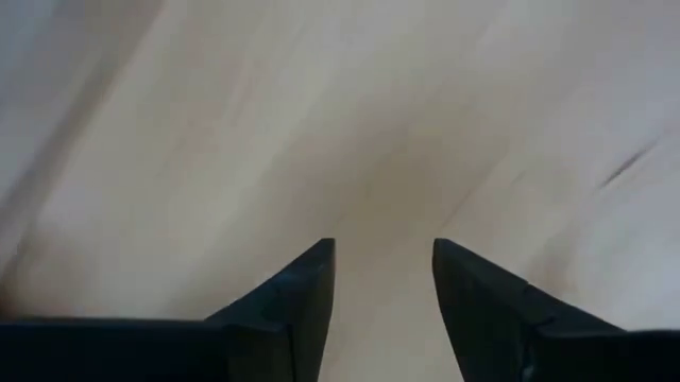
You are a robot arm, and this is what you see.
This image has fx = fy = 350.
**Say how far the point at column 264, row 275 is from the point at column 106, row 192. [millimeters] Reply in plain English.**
The point at column 264, row 275 and the point at column 106, row 192 sit about 103 millimetres from each other.

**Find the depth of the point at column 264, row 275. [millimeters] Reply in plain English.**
In this image, the depth of the point at column 264, row 275 is roughly 195 millimetres.

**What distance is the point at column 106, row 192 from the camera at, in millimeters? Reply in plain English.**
The z-distance from the camera to the point at column 106, row 192 is 196 millimetres.

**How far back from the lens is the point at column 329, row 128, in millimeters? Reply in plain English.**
The distance from the camera to the point at column 329, row 128 comes out to 179 millimetres.

